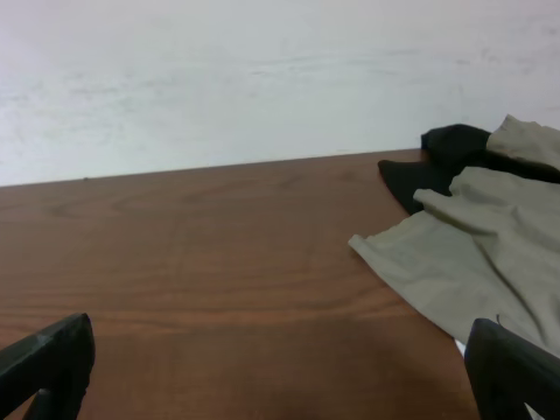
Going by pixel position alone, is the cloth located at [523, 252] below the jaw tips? no
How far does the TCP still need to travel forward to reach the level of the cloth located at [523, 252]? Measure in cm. 18.8 centimeters
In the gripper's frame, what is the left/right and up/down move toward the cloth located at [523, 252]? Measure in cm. 19.3 centimeters to the right, then 8.6 centimeters down
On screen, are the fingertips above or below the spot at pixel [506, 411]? above
